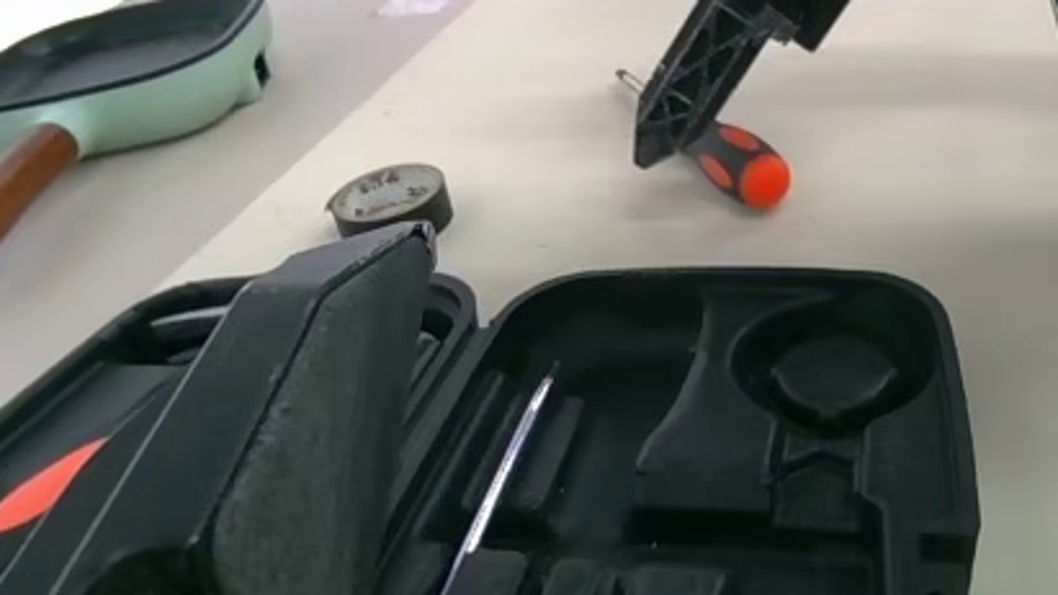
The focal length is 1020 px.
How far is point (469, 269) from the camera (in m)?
0.400
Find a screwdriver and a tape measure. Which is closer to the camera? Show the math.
Screwdriver: pixel (734, 158), depth ≈ 40.3 cm
Tape measure: pixel (405, 191), depth ≈ 44.5 cm
Comparison: 40.3 < 44.5
Closer: screwdriver
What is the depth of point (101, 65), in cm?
64.6
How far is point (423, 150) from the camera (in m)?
0.516
